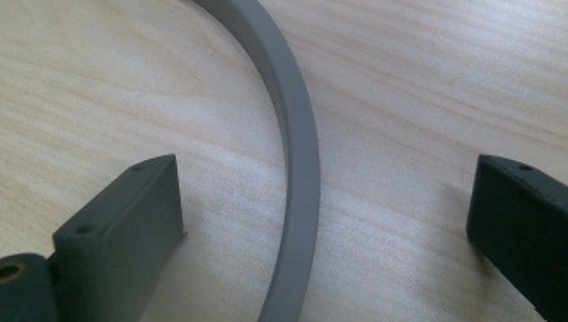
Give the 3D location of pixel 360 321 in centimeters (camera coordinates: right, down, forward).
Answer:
(1.9, 4.0, 9.3)

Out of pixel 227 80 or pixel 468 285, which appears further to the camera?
pixel 227 80

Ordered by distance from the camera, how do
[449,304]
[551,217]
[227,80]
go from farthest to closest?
[227,80]
[449,304]
[551,217]

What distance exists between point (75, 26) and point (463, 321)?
0.156m

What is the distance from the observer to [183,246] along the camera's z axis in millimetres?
102

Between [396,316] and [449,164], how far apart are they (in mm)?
46

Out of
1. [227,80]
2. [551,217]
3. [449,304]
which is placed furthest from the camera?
[227,80]

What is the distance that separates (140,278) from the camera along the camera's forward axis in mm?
72

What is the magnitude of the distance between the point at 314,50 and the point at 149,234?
8.3cm

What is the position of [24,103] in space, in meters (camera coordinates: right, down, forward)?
(-0.085, -0.019, 0.122)

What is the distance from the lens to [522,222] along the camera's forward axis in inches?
2.79

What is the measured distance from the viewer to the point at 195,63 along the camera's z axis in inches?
4.98

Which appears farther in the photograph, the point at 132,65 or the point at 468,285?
the point at 132,65

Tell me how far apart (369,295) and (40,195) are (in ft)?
0.319

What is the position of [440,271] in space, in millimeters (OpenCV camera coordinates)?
(41, 29, 97)

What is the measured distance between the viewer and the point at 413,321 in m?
0.092

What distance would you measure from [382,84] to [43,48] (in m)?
0.119

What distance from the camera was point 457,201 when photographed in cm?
10.4

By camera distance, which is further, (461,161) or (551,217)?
(461,161)

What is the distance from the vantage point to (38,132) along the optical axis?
0.118 meters

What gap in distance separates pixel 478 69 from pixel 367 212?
0.211 ft

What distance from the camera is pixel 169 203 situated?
0.084 metres

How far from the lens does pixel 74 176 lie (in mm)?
111
